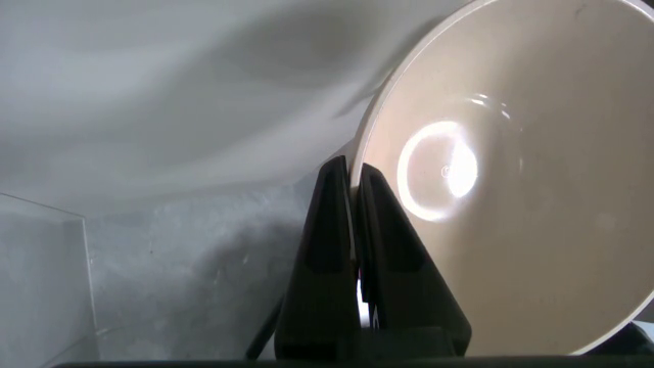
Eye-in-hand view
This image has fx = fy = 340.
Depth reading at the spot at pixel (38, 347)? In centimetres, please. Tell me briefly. The range from the camera to the spot at pixel (38, 347) is 44.7 centimeters.
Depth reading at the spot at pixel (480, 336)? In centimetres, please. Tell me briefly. The range from the camera to the spot at pixel (480, 336) is 16.1 centimeters.
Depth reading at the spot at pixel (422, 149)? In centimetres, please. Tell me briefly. The range from the camera to the spot at pixel (422, 149) is 18.0 centimeters.
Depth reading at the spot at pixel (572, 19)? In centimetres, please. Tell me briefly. The range from the camera to the spot at pixel (572, 19) is 13.6 centimeters.
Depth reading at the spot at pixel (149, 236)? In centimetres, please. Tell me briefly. The range from the camera to the spot at pixel (149, 236) is 68.9 centimeters.
